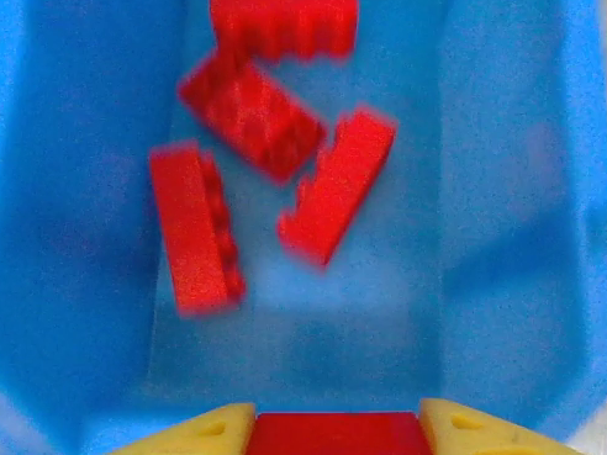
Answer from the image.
Checking: how far is point (584, 109) from point (532, 141) in m?
The Euclidean distance from point (584, 109) to point (532, 141) measures 0.020 m.
Is point (309, 189) less than 0.09 m from the camera? True or false?
False
Compute the norm of the vector from point (532, 125) to point (43, 290). Answer in m.
Measured in 3D, the distance from point (532, 125) to point (43, 290) is 0.140 m.
Which has more distance from the camera: point (67, 75) or point (584, 109)?
Comparing how far point (584, 109) and point (67, 75) are from the camera, the farther is point (67, 75).
How far is point (309, 189) away from point (558, 158) in m?
distance from point (309, 189) to point (558, 158) is roughly 0.094 m
